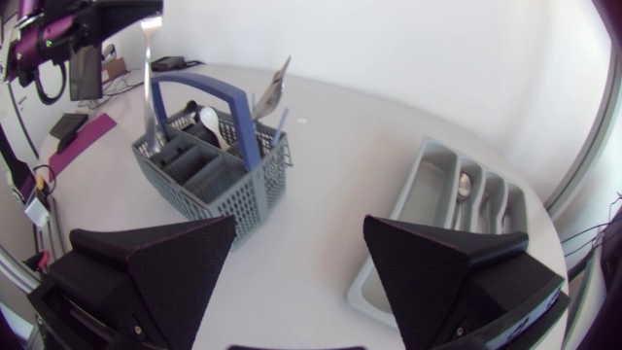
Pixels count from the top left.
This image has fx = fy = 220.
> Which one is more distant from the lens: the surface at x=246, y=31 or the blue handle at pixel x=233, y=111?
the surface at x=246, y=31
> How far is the surface at x=325, y=20 from where the picture was taken? Give it in centimeters. Round it. Spell it out.
sixty-one centimetres
> does the surface at x=364, y=114 sit closer to the lens than the surface at x=279, y=291 does
Reply YES or NO.
NO
